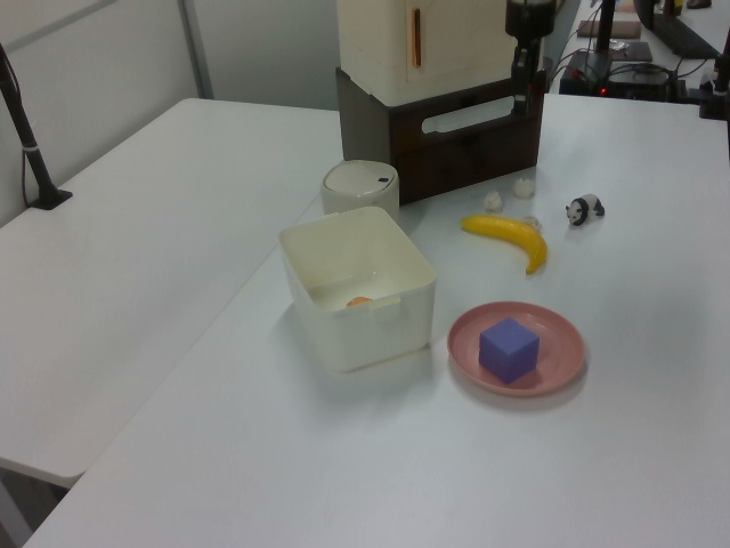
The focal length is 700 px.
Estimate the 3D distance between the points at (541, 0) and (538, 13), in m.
0.02
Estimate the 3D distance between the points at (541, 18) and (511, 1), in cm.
5.9
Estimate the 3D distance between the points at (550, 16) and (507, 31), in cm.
6.7
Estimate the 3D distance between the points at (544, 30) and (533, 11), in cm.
3.6
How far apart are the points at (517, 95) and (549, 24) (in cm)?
11.8
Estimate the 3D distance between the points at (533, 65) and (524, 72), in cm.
4.1
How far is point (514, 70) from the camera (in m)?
1.06
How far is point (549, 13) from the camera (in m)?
1.04
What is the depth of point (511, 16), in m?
1.05
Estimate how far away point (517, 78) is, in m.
1.07
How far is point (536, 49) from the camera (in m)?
1.08
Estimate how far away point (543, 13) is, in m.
1.03
